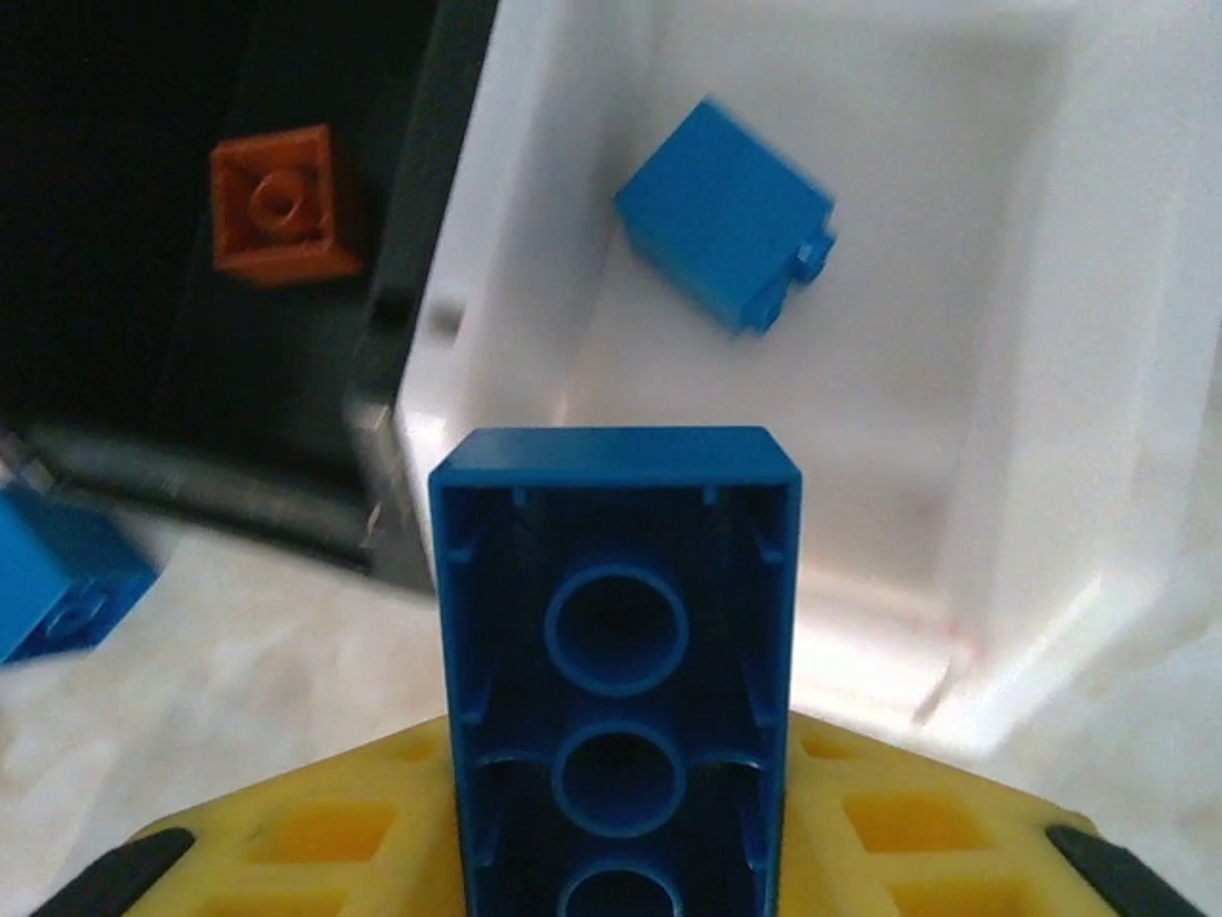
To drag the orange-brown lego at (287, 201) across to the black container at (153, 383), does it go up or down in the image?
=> down
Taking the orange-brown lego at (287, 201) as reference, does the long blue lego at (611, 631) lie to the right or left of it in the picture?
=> right
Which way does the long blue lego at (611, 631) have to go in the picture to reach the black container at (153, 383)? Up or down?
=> up
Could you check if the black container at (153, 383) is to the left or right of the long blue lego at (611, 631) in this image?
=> left
